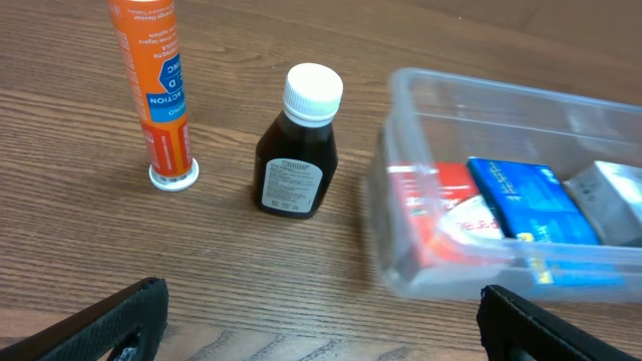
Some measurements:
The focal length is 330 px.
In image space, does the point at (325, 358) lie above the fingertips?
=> no
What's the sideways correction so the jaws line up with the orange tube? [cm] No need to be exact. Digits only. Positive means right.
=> -8
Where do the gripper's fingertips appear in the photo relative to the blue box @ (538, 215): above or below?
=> below
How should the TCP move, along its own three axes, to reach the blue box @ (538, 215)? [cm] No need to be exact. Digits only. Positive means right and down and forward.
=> (+16, +5, +13)
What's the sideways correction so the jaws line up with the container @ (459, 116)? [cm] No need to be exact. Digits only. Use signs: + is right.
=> +11
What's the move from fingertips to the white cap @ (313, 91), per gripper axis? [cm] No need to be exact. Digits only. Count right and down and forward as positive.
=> (+0, -4, +9)
